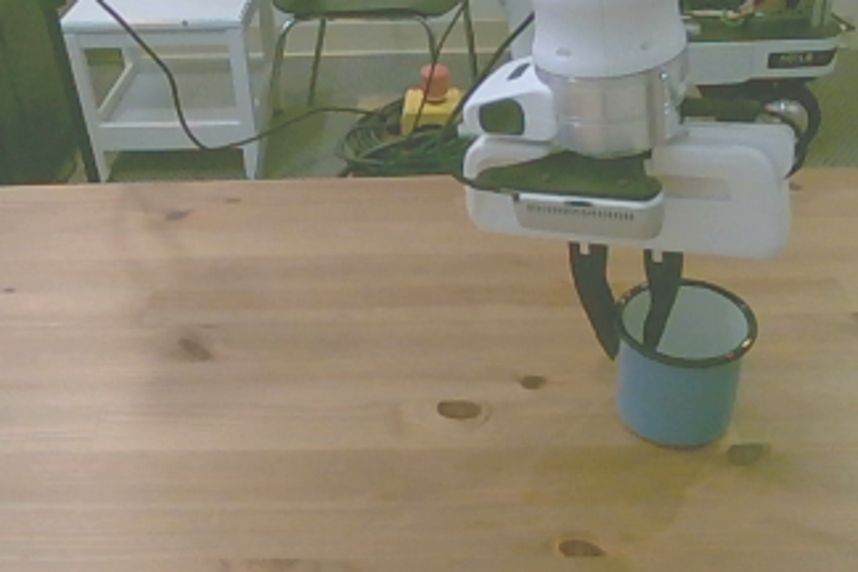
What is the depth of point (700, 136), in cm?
58.9
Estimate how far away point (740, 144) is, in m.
0.576
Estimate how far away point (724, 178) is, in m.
0.592
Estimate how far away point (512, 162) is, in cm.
65.0
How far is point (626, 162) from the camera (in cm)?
60.0
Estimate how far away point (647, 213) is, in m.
0.624
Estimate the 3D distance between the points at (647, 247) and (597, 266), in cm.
3.8
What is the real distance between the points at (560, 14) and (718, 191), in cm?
14.1
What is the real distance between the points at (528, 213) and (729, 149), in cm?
13.6
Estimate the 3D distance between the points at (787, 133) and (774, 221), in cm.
5.0
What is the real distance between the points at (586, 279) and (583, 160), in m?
0.101
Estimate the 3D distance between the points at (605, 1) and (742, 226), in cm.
16.0
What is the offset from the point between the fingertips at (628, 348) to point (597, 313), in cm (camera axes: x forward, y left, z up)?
-1.7, 2.5, 2.5
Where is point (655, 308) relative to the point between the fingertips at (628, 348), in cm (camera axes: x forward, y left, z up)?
-4.1, -0.8, 2.9
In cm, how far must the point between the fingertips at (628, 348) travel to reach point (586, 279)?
6.5
